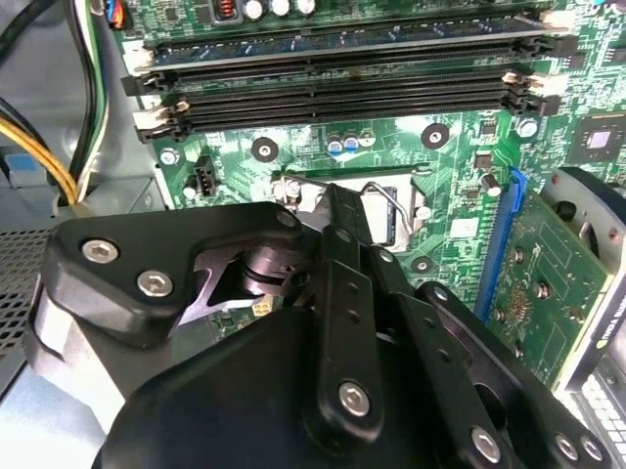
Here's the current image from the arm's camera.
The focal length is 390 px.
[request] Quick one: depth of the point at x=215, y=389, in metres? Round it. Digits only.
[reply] 0.06
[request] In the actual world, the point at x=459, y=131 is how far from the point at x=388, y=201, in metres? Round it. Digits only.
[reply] 0.04
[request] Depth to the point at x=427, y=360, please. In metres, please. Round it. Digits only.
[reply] 0.08
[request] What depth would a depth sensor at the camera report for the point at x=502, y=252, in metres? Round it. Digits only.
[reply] 0.20
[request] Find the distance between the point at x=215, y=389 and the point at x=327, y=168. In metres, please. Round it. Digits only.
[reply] 0.13
